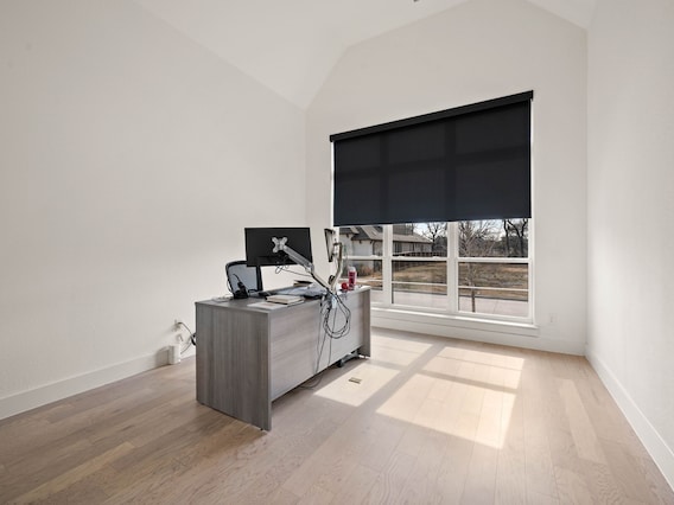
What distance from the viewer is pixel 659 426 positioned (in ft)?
5.79

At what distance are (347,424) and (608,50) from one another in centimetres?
363

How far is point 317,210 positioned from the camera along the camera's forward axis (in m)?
5.08

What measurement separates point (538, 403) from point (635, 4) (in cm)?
283

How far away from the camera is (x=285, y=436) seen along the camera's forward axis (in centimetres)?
197

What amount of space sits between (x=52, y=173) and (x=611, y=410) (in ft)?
15.0

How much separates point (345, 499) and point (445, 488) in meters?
0.50

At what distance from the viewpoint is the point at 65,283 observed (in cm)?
250

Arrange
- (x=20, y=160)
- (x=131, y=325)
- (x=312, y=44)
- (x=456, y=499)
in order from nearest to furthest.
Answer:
(x=456, y=499) → (x=20, y=160) → (x=131, y=325) → (x=312, y=44)

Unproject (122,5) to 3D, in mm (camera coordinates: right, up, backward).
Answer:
(-1967, 2271, -2840)

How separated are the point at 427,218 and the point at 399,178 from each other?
28.0 inches

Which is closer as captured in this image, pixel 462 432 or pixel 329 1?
pixel 462 432

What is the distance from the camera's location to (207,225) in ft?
12.0

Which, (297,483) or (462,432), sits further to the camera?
(462,432)

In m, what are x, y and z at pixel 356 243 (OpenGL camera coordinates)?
(0.31, 0.14, -4.95)

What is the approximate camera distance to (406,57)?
428 cm

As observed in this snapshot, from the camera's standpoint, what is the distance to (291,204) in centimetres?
489

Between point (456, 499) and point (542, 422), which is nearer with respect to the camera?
point (456, 499)

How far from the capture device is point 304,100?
501 cm

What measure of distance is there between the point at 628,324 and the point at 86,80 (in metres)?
4.63

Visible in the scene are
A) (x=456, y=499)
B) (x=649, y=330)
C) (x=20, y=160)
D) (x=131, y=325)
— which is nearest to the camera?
(x=456, y=499)

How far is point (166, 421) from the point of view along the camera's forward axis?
84.8 inches

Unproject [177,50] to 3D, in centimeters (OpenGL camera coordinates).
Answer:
(-169, 215, -329)
